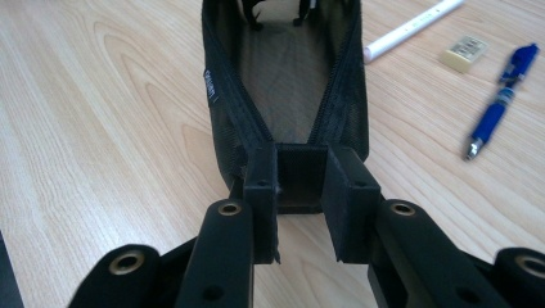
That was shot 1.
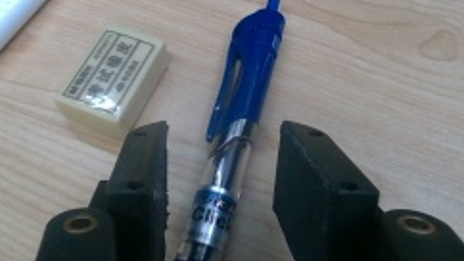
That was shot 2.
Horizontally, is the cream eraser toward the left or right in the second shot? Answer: left
